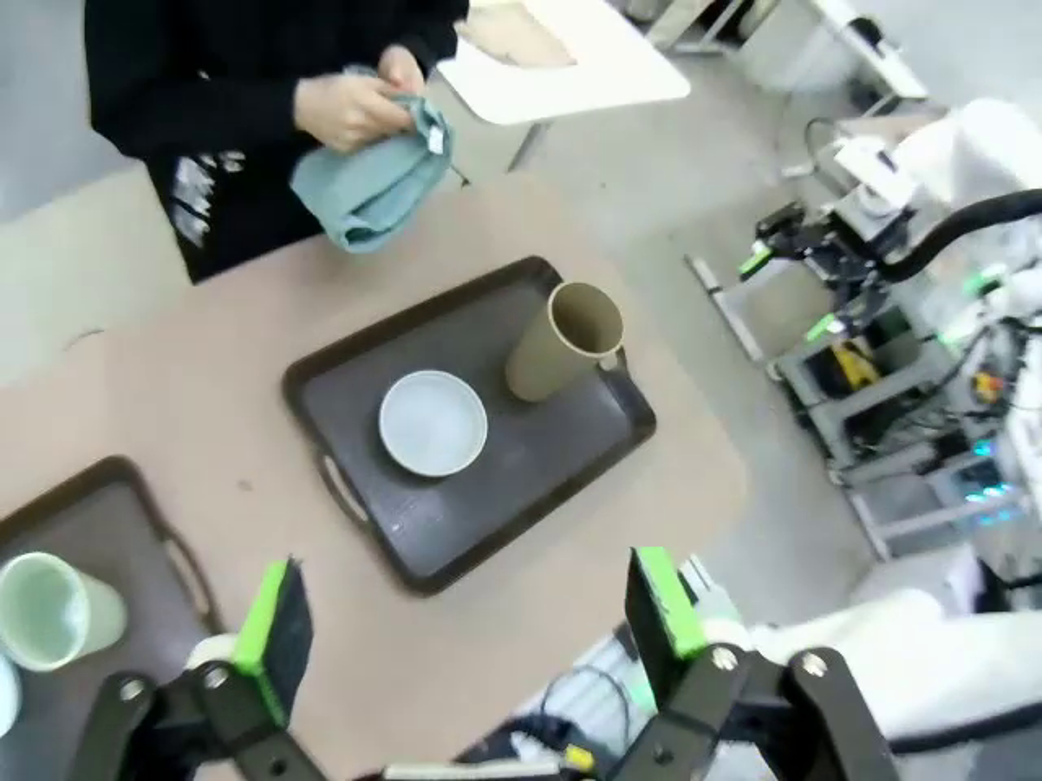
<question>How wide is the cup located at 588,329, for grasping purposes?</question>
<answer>Something like 3.1 in.</answer>
